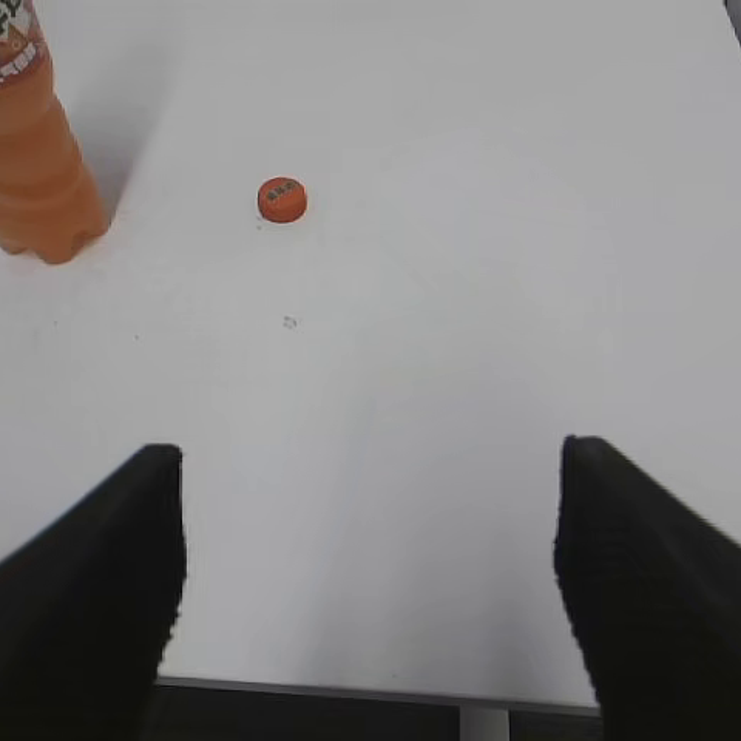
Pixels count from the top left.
With the gripper as reference, the orange cap seen at (281,201) sits to the left.
The gripper's remaining advance to be level with the orange cap seen at (281,201) is 34.3 centimeters.
